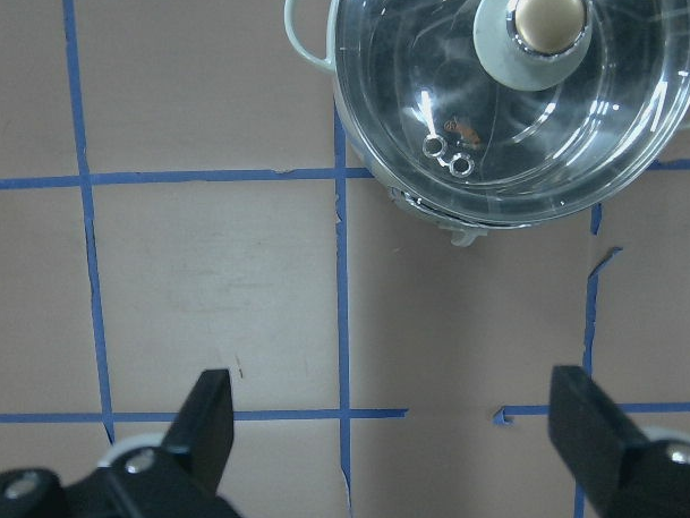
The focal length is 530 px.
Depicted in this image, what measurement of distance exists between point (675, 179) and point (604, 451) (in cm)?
46.2

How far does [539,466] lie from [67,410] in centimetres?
47.8

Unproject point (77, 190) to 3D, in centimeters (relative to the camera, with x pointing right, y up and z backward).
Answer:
(-25.0, 6.4, -49.7)

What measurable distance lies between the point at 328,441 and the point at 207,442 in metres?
0.437

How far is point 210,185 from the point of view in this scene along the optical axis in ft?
1.621

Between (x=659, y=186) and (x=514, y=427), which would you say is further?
(x=514, y=427)

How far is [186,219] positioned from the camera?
50.0 centimetres

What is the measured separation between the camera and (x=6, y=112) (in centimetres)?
48.6

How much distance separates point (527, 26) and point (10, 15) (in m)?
0.450

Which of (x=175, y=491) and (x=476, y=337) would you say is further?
(x=476, y=337)

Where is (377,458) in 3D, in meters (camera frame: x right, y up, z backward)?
(0.033, -0.201, -0.536)

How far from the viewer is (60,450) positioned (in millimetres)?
541

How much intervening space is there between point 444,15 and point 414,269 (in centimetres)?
22.1

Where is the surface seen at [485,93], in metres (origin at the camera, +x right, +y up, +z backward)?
(0.109, 0.129, -0.411)

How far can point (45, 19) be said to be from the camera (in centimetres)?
47.2

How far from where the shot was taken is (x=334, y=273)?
19.91 inches

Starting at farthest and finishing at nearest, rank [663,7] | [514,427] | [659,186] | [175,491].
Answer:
[514,427]
[659,186]
[663,7]
[175,491]

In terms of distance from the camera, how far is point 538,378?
519 mm

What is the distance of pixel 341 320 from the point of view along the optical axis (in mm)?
513

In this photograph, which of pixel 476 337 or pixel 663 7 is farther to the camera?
pixel 476 337

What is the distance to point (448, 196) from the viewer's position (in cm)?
35.8

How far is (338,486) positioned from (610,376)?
292 millimetres

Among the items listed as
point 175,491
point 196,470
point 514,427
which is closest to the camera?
point 175,491
